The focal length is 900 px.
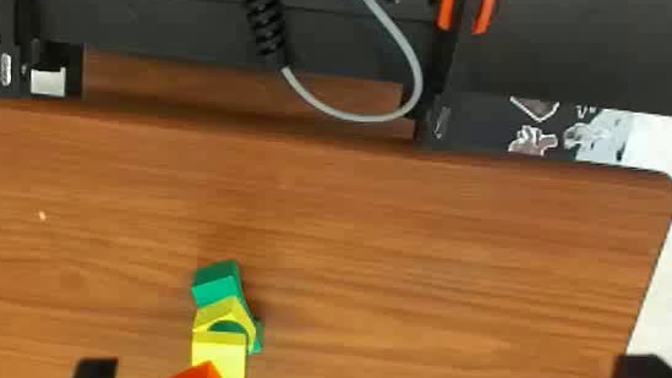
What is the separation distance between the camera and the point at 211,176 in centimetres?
59.2

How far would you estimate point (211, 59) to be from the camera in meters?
0.568

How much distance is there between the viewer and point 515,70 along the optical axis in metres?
0.578

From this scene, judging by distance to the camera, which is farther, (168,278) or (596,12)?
(168,278)

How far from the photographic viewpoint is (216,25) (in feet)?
1.840

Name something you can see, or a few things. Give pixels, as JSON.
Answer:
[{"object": "grey cable", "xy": [393, 28]}]

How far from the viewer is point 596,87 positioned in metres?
0.582

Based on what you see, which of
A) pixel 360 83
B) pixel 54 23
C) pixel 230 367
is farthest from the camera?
pixel 360 83

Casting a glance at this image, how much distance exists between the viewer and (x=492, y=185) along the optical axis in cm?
59.4

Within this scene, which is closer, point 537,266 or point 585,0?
point 585,0

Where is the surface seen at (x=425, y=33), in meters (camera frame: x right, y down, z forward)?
(0.051, -0.092, 0.562)

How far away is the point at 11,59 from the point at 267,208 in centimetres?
18.8

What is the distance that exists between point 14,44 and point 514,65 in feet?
0.999

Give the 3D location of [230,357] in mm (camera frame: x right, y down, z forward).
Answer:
(-57, 92, 481)

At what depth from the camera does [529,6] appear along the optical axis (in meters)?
0.566

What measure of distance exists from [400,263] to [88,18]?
0.257 m

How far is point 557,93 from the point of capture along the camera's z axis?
58.2cm

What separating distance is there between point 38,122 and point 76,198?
0.186 ft
